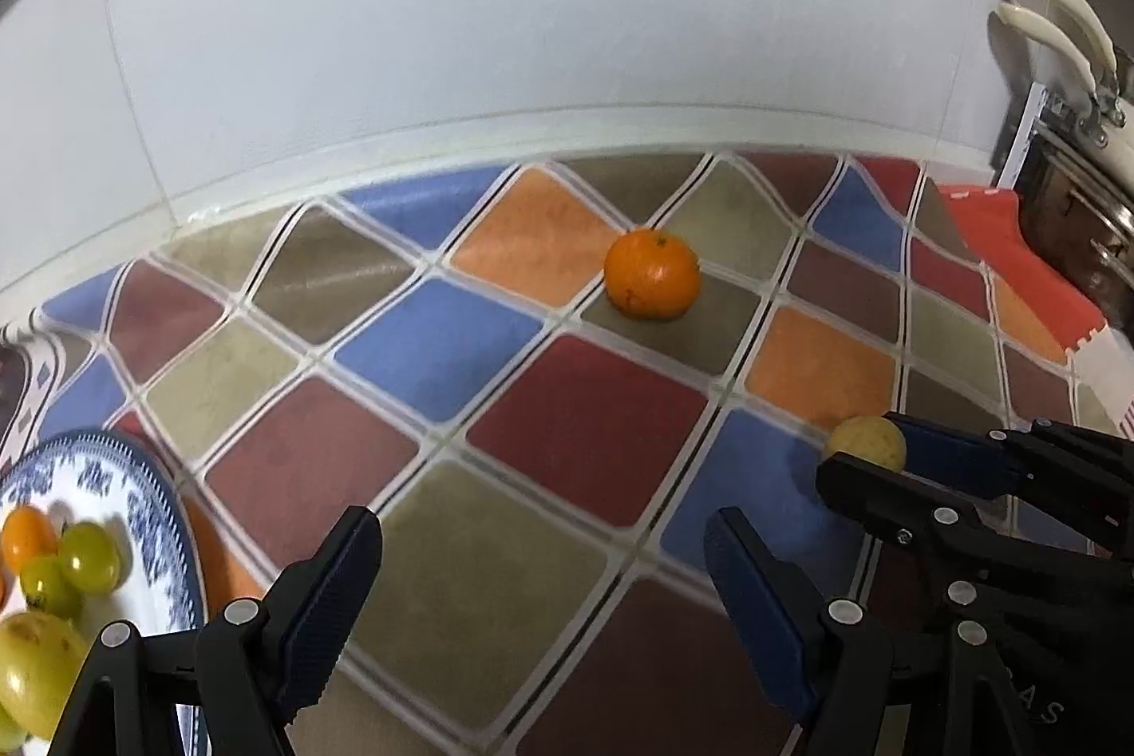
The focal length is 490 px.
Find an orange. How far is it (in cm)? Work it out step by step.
Pixel: (652, 267)
Endpoints: (604, 273), (700, 273)
Span in the image = 700 - 604 = 96 px
Real span ≈ 4.1 cm
Depth = focal length * real span / span in the image = 490 * 4.1 / 96 = 20.9 cm
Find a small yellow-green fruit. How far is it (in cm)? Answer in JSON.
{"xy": [874, 440], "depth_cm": 12.7}
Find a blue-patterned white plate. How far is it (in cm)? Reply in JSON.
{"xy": [156, 577], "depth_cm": 12.1}
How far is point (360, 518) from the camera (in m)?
0.104
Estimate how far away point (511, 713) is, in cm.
11.2
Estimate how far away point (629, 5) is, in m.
0.196
